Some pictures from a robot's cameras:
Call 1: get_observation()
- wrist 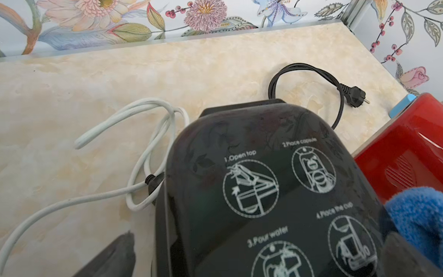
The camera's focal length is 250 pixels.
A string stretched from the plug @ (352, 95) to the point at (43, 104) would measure twenty inches.
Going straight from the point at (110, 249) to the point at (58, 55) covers seventeen inches.
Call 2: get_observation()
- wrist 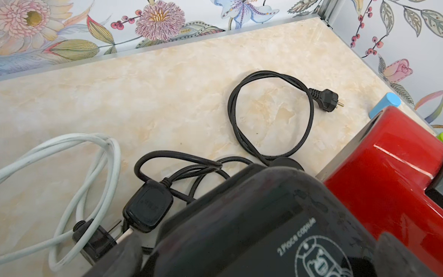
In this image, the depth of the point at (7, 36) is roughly fifteen inches.
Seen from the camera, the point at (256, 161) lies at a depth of fifteen inches.
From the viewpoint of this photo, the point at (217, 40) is twenty inches away.
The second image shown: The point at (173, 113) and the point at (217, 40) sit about eight inches from each other.
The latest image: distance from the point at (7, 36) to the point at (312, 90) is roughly eighteen inches
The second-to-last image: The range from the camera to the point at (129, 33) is eighteen inches.
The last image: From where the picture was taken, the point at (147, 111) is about sixteen inches away.
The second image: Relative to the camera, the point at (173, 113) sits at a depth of sixteen inches.
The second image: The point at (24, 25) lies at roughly fifteen inches from the camera.
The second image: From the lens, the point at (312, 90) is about seventeen inches away.
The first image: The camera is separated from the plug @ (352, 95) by eighteen inches.
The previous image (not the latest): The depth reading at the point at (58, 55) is seventeen inches.
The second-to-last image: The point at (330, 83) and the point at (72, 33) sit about nineteen inches from each other.
